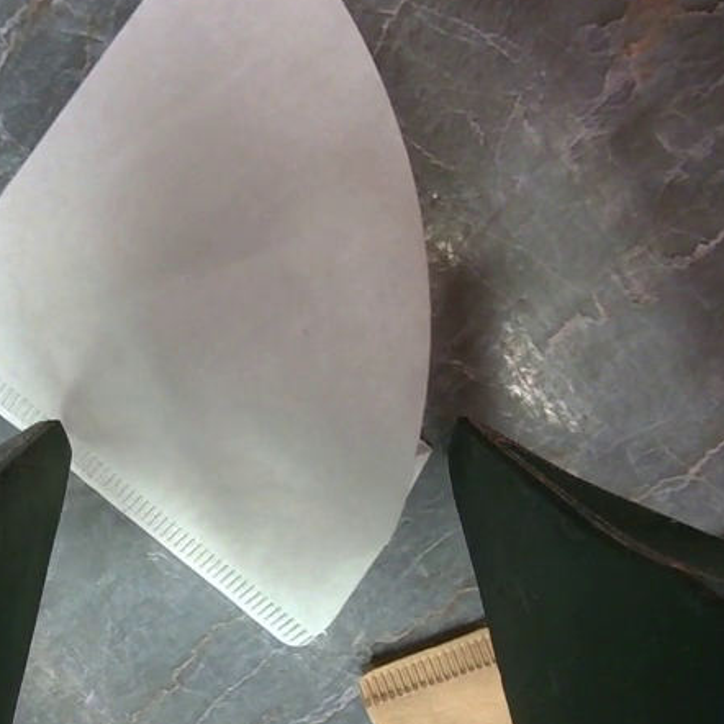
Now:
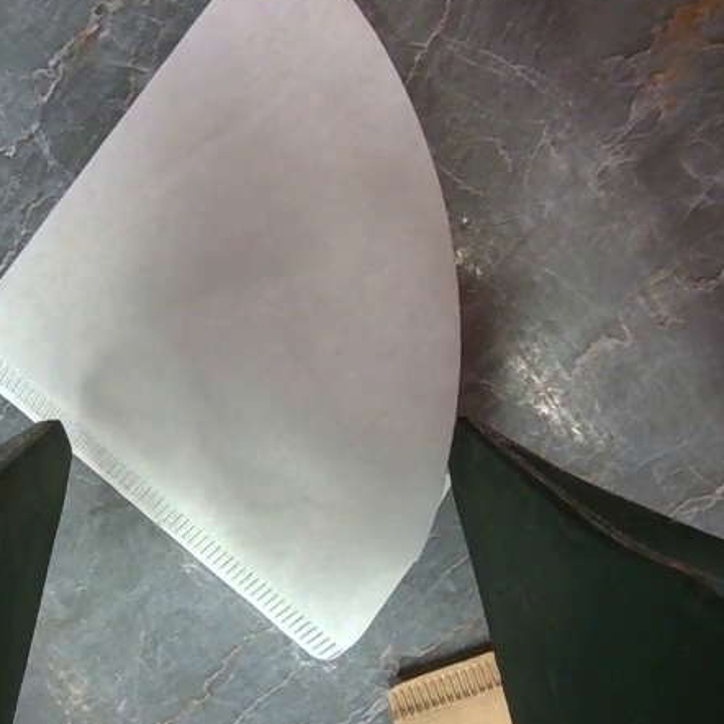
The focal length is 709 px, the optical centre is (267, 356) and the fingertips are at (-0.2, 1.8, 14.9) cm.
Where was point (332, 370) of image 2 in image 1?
[300, 351]
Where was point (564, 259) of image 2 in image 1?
[537, 235]
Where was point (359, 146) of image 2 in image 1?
[326, 119]
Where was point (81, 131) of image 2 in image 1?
[35, 104]
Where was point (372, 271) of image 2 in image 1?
[341, 248]
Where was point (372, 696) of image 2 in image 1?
[344, 683]
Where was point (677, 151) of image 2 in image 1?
[652, 123]
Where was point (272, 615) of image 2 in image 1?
[242, 602]
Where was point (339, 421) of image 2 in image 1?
[308, 404]
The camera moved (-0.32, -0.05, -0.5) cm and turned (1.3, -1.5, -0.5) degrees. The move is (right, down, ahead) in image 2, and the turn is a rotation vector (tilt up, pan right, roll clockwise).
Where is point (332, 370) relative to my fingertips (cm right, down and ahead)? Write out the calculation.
In image 1: (300, 351)
Lens distortion: small
Corrected for the turn = (300, 351) rotated by (-1.3, 1.5, 0.5) degrees = (319, 367)
Parallax in x = 319 − 332 = -13 px
Pixels from centre = 319 − 267 = 52 px
Depth = (focal length × move right − pixels from centre × move ahead) / parallax = (709 × (-0.32) − 52 × (-0.5)) / (-13) = (-226.88 − (-26)) / (-13) = -200.88 / (-13) = 15.5 cm
Right of the camera = (x − centre x) × depth / focal length = (332 − 267) × 15.5 / 709 = 1.4 cm
Down from the camera = (y − centre y) × depth / focal length = (370 − 356) × 15.5 / 709 = 0.3 cm
Offset = (right, down, depth) − fingertips = (1.4, 0.3, 15.5) − (-0.2, 1.8, 14.9) = (1.6, -1.5, 0.6) cm
Would closing now pinch that exact spot? maybe
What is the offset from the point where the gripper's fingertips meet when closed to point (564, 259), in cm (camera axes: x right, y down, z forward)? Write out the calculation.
In image 1: (537, 235)
Lens distortion: small
Corrected for the turn = (537, 235) rotated by (-1.3, 1.5, 0.5) degrees = (558, 253)
Parallax in x = 558 − 564 = -6 px, too small to triangulate
Estimated depth ≈ 14.8 cm
Right of the camera = (x − centre x) × depth / focal length = (564 − 267) × 14.8 / 709 = 6.2 cm
Down from the camera = (y − centre y) × depth / focal length = (259 − 356) × 14.8 / 709 = -2.0 cm
Offset = (right, down, depth) − fingertips = (6.2, -2.0, 14.8) − (-0.2, 1.8, 14.9) = (6.4, -3.8, -0.1) cm
Would closing now pinch that exact spot? no
